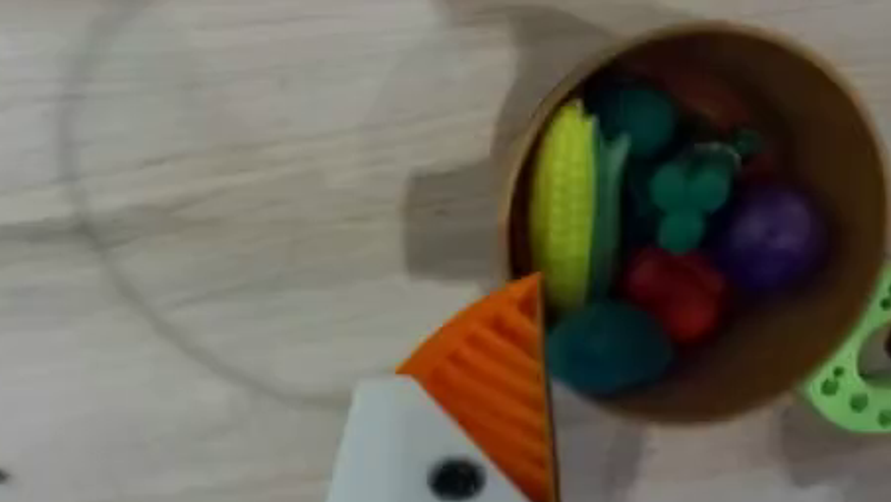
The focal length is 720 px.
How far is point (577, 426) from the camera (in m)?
0.361
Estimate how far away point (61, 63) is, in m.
0.299
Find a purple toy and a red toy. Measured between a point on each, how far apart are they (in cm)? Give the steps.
Purple toy: pixel (772, 231), depth ≈ 26.0 cm
Red toy: pixel (673, 286), depth ≈ 28.6 cm
Gap across the image ≈ 3.6 cm
Depth gap = 28.6 - 26.0 = 2.6 cm
Total distance = √(gap across the image² + depth gap²) = √(3.6² + 2.6²) = 4.4 cm
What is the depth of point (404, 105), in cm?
31.9
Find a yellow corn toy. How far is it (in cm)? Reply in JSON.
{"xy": [567, 182], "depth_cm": 24.5}
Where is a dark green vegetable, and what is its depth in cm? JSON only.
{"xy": [608, 345], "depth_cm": 27.5}
